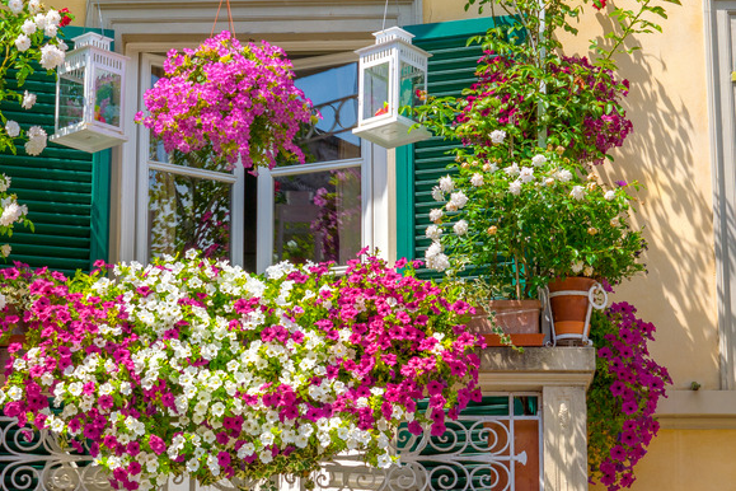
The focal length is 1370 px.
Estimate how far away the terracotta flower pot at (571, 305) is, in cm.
590.6
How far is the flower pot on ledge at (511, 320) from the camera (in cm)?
587.5
